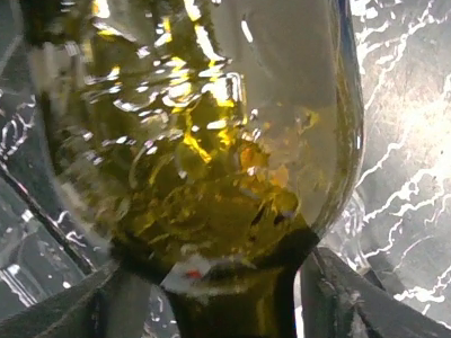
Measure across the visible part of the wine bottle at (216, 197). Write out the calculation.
Real span ≈ 6.1 cm
Edges: (76, 220), (354, 176)
Apparent span = √((354 − 76)² + (220 − 176)²) = 281 px
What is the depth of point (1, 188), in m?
0.464
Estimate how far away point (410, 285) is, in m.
0.381
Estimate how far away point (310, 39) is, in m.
0.096
